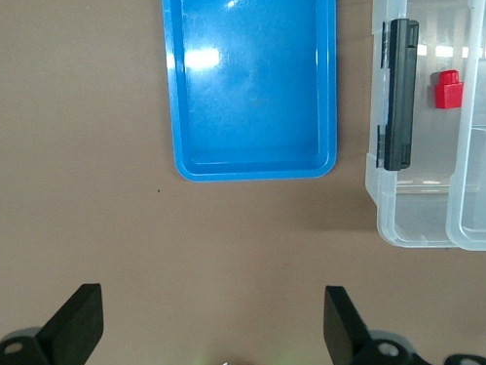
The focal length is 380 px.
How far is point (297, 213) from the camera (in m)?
0.66
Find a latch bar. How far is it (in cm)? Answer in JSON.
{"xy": [398, 93], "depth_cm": 44.6}
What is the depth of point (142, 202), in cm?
67.1
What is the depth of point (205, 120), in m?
0.64
